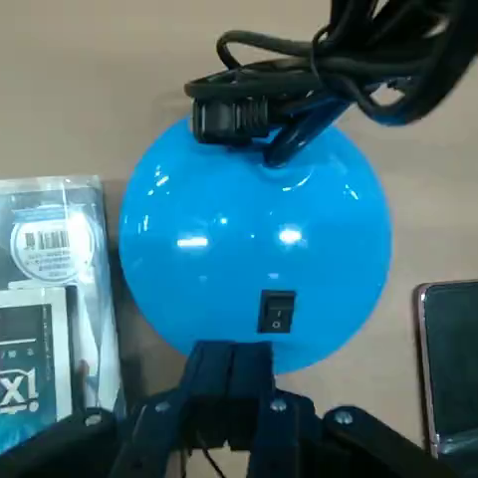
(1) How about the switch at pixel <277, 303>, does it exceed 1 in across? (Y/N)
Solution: N
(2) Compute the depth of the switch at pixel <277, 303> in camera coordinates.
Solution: approx. 6.4 in
